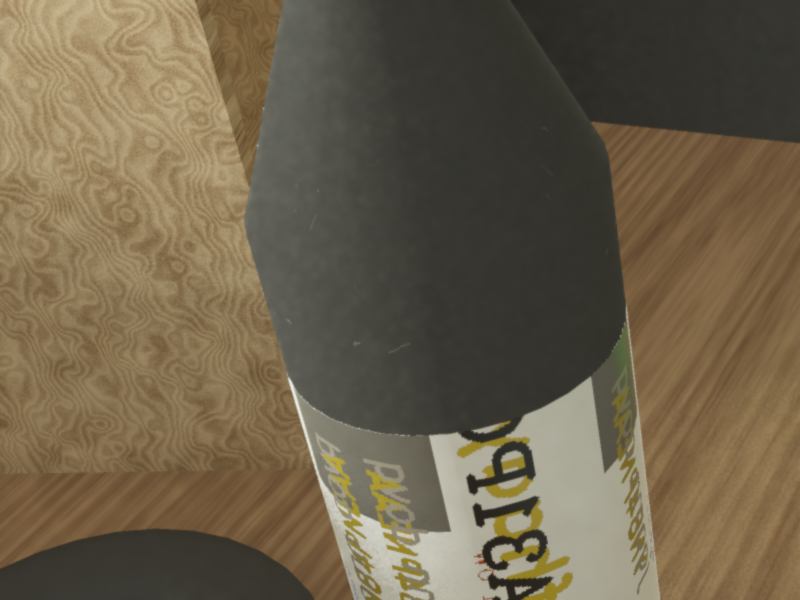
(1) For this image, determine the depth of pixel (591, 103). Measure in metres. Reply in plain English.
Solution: Looking through the camera, pixel (591, 103) is about 0.941 m away.
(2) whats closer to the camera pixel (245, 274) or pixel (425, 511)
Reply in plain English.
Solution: Depth-wise, of pixel (245, 274) and pixel (425, 511), the nearer is pixel (425, 511).
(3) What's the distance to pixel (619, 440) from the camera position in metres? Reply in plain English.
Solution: Relative to the camera, pixel (619, 440) sits at a depth of 0.281 m.
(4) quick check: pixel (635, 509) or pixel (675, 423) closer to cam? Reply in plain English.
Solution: Of pixel (635, 509) and pixel (675, 423), the shallower in depth is pixel (635, 509).
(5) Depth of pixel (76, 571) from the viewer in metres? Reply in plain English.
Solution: In camera coordinates, pixel (76, 571) has a depth of 0.451 m.
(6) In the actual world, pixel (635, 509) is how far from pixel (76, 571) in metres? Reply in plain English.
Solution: Measured point to point, pixel (635, 509) and pixel (76, 571) are 0.230 m apart.
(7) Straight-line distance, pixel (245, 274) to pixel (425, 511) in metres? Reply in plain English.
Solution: The Euclidean distance from pixel (245, 274) to pixel (425, 511) measures 0.191 m.
